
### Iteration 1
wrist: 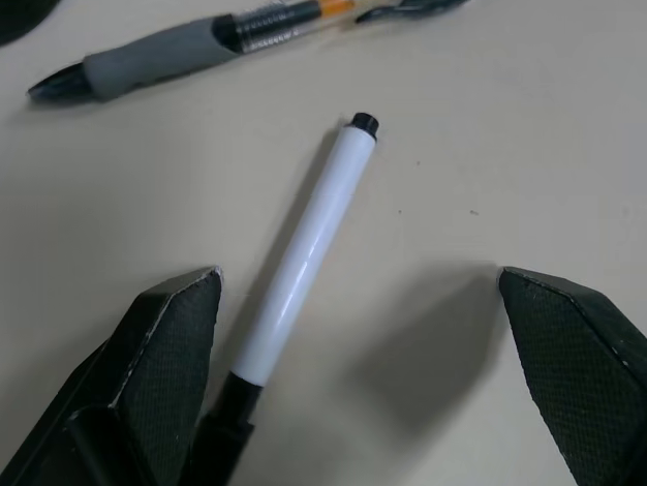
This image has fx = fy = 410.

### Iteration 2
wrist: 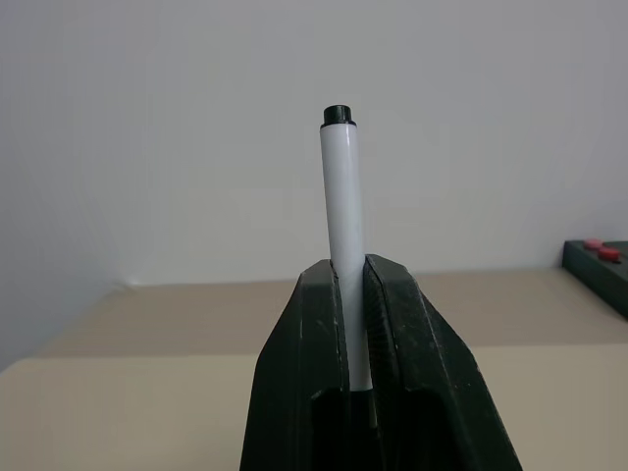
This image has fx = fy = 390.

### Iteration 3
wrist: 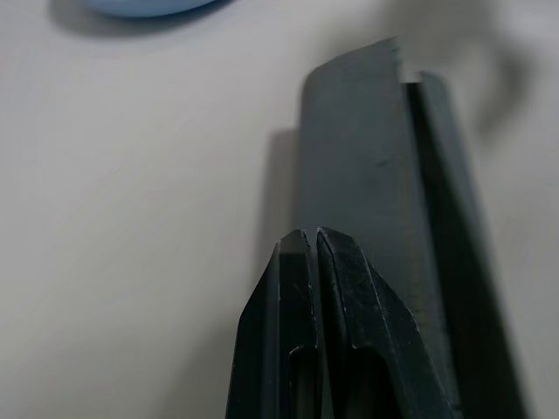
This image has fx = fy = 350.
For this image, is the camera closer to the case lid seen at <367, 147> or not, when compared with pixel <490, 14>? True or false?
true
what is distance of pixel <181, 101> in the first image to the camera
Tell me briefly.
I'd say 11.2 centimeters.
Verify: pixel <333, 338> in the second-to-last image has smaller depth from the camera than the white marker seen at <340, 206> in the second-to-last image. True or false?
true
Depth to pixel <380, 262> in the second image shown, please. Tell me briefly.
The camera is 9.0 centimeters from pixel <380, 262> in the second image shown.
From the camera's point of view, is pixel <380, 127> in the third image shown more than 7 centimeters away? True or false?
true
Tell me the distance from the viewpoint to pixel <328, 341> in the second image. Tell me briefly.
Close to 6.4 centimeters.
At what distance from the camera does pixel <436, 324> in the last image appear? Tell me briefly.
8.4 centimeters from the camera.
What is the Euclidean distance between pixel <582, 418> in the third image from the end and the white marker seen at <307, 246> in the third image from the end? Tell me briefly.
Roughly 6.5 centimeters in a straight line.
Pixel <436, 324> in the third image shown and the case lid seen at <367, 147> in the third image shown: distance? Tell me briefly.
Roughly 6.3 centimeters.
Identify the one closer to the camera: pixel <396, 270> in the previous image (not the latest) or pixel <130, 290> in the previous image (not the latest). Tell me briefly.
Looks like pixel <396, 270> in the previous image (not the latest).
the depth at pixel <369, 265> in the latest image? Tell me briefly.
Somewhere near 7.4 centimeters.
